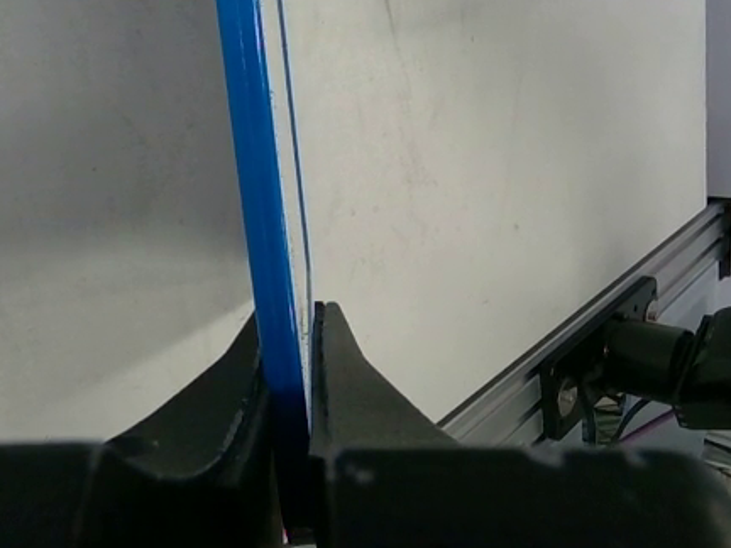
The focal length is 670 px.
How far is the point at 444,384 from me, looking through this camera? 417 mm
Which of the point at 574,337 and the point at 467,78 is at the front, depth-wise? The point at 467,78
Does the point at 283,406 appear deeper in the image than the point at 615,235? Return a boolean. False
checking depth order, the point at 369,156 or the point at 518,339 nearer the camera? The point at 369,156
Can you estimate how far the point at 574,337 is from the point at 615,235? 106 mm
